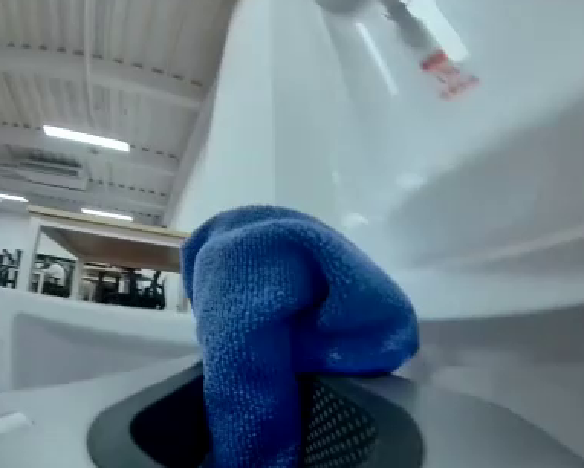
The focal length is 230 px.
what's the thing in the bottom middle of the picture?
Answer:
it's a blue, fuzzy-looking cloth.
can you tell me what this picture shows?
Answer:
a close-up from a gripper holding a bunched-up cloth next to a glossy white surface, with a table and ceiling lights in the room behind.
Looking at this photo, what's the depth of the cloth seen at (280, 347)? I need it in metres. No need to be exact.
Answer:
around 0.07 m
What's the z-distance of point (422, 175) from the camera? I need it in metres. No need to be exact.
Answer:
around 0.14 m
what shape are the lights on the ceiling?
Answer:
long and thin, like bars
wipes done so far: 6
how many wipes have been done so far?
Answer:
6 wipes have been done so far.
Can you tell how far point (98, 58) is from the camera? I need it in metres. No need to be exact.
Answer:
around 1.76 m
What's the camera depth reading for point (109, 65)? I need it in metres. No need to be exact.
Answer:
around 1.84 m
